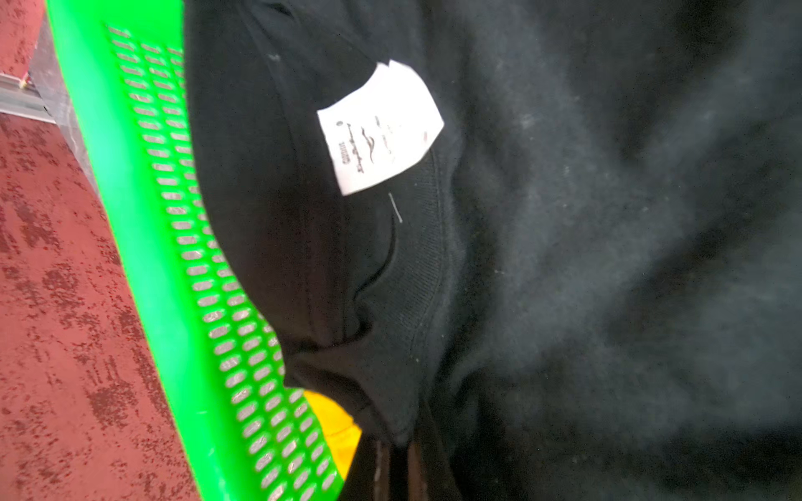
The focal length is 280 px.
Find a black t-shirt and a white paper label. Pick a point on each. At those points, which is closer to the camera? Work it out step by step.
Black t-shirt: pixel (574, 298), depth: about 8.7 cm
White paper label: pixel (382, 126), depth: about 11.4 cm
Compare the depths: 8.7 < 11.4
Closer: black t-shirt
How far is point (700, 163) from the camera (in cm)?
7.7
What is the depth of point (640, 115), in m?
0.084
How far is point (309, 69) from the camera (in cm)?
12.3
